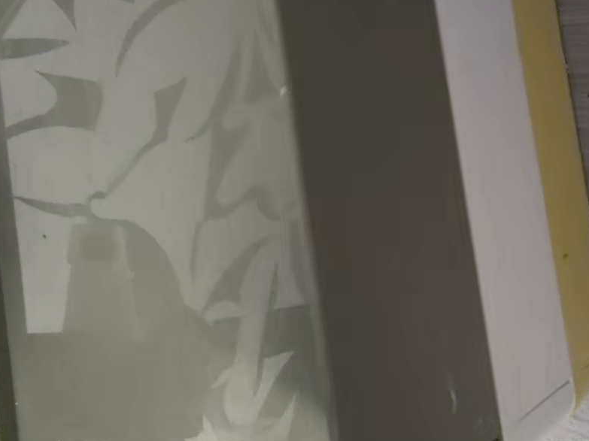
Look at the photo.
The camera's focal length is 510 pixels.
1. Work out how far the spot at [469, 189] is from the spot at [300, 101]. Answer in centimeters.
6.9 cm
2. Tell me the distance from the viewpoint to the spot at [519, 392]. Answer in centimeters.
14.9 cm
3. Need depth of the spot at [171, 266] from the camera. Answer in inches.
5.4 in
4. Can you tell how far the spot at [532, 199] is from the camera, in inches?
7.3 in
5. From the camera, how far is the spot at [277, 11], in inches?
4.1 in
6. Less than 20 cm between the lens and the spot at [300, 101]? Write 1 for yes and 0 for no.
1
